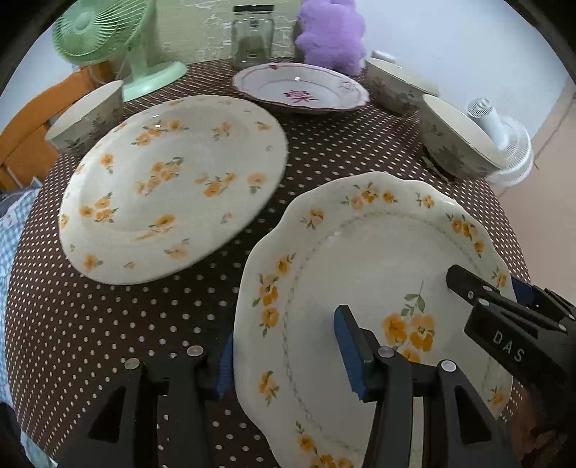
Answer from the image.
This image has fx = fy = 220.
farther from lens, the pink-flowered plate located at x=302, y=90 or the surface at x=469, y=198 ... the pink-flowered plate located at x=302, y=90
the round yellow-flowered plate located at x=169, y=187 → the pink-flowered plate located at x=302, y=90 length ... 23.2 centimeters
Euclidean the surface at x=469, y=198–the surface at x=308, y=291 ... 24.9 centimeters
